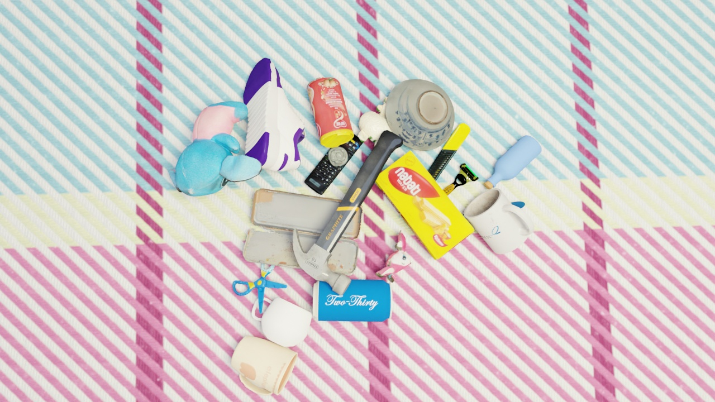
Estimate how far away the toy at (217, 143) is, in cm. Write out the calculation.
Edge pixels: (216, 103), (216, 192)
Physical size across the line of sight: about 16.3 cm
Size in pixels = 192 - 103 = 89 px
Focal length: about 510 px
Distance = focal length * physical size / size in pixels = 510 * 16.3 / 89 = 93.4 cm
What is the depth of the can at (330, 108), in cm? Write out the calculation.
Edge pixels: (321, 77), (339, 145)
Physical size across the line of sight: about 13.8 cm
Size in pixels = sqrt((339 - 321)^2 + (145 - 77)^2) = 70 px
Distance = focal length * physical size / size in pixels = 510 * 13.8 / 70 = 100.5 cm
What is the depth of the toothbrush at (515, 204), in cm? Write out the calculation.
Edge pixels: (464, 213), (525, 204)
Physical size across the line of sight: about 12.4 cm
Size in pixels = sqrt((525 - 464)^2 + (213 - 204)^2) = 62 px
Distance = focal length * physical size / size in pixels = 510 * 12.4 / 62 = 102.0 cm
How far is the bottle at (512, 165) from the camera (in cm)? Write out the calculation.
Edge pixels: (485, 187), (536, 140)
Physical size across the line of sight: about 13.8 cm
Size in pixels = sqrt((536 - 485)^2 + (187 - 140)^2) = 69 px
Distance = focal length * physical size / size in pixels = 510 * 13.8 / 69 = 102.0 cm
